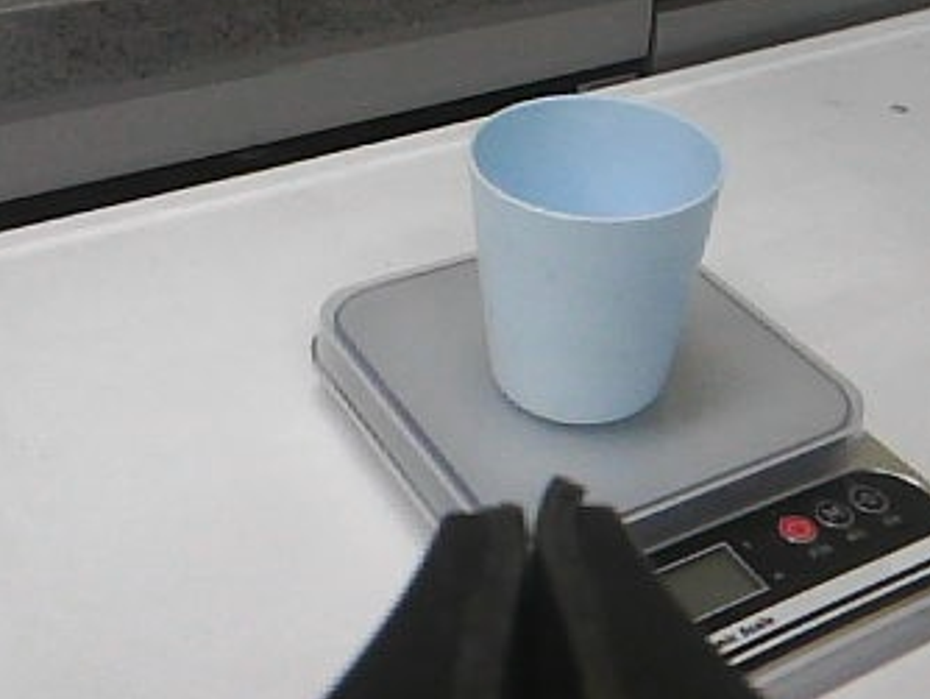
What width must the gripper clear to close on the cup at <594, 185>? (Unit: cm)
Looks like 6.5 cm.
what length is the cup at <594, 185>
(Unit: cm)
Estimated 10.3 cm.
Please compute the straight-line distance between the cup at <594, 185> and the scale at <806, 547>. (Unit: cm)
About 13.2 cm.
